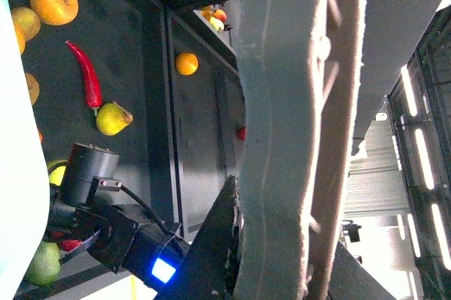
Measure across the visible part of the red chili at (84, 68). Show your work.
True size ≈ 14.0 cm
Opposite edges: (76, 45), (98, 108)
Size in pixels = sqrt((98 - 76)^2 + (108 - 45)^2) = 67 px
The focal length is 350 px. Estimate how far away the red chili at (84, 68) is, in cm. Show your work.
Distance = focal length * true size / size in pixels = 350 * 14.0 / 67 = 73.1 cm
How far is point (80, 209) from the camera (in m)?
0.40
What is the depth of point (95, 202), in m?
0.41
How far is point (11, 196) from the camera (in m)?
0.22
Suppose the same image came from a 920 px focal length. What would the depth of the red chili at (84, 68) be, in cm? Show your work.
Distance = focal length * true size / size in pixels = 920 * 14.0 / 67 = 192.2 cm
